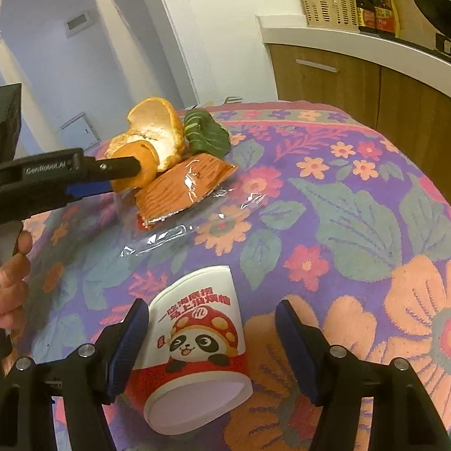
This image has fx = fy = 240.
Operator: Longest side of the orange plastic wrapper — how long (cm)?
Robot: 7.7
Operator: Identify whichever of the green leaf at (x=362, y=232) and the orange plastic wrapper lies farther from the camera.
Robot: orange plastic wrapper
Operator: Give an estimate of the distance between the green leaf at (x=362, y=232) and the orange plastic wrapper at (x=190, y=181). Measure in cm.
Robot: 13.1
